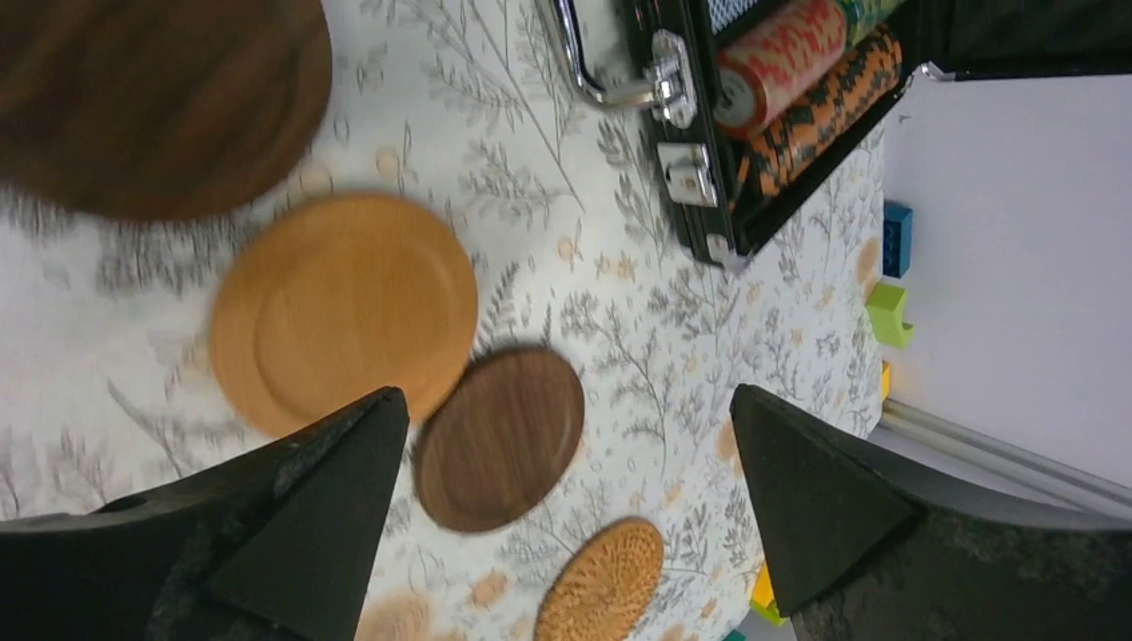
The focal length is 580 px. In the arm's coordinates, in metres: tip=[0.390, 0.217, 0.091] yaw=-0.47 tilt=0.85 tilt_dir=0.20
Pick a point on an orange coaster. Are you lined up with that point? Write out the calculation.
Orange coaster: at (343, 314)
Going straight down, the gripper lands at: (418, 314)
Error right in the picture ≈ -0.026 m
Error up in the picture ≈ 0.007 m
Picture right, in the arm's axes = (cos(yaw), sin(yaw)) = (cos(-0.47), sin(-0.47)) = (0.892, -0.453)
Picture up, in the arm's axes = (-sin(yaw), cos(yaw)) = (0.453, 0.892)
Move = error right · picture right + error up · picture up = -0.026 · (0.892, -0.453) + 0.007 · (0.453, 0.892) = (-0.020, 0.018) m
Target = tip + move = (0.390, 0.217) + (-0.020, 0.018) = (0.370, 0.235) m
Length of the move = √((-0.020)² + 0.018²) = 0.027 m
Lined up (within 0.02 m)? 0.027 ≥ 0.02, so no
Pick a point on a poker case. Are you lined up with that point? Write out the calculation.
Poker case: at (968, 39)
Going straight down, the gripper lands at: (418, 314)
Error right in the picture ≈ 0.342 m
Error up in the picture ≈ 0.101 m
Picture right, in the arm's axes = (cos(yaw), sin(yaw)) = (cos(-0.47), sin(-0.47)) = (0.892, -0.453)
Picture up, in the arm's axes = (-sin(yaw), cos(yaw)) = (0.453, 0.892)
Move = error right · picture right + error up · picture up = 0.342 · (0.892, -0.453) + 0.101 · (0.453, 0.892) = (0.351, -0.065) m
Target = tip + move = (0.390, 0.217) + (0.351, -0.065) = (0.741, 0.152) m
Length of the move = √(0.351² + (-0.065)²) = 0.357 m
Lined up (within 0.02 m)? 0.357 ≥ 0.02, so no
